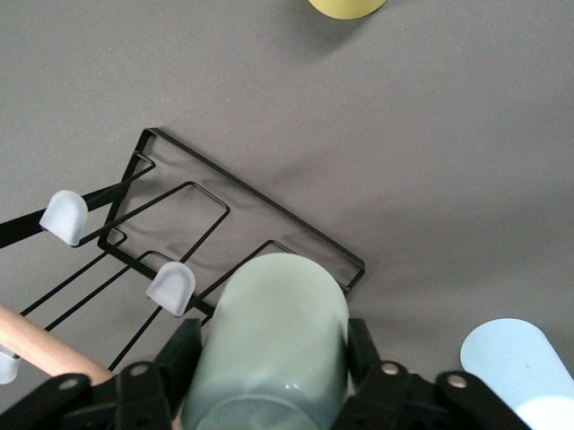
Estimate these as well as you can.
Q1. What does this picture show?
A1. A black gripper has a pale green cup between its jaws over a plain grey surface, near a black wire rack with white tips, a light blue cup and part of a yellow object.

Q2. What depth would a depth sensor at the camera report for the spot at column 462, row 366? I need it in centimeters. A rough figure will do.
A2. about 33 cm

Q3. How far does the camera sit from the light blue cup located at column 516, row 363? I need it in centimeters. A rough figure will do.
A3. about 27 cm

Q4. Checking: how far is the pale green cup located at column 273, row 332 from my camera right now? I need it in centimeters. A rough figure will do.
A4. about 13 cm

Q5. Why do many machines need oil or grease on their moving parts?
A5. It reduces friction and wear between the parts.

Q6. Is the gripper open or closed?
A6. Partly open, around an object

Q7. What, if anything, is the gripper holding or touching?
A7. A pale green cup

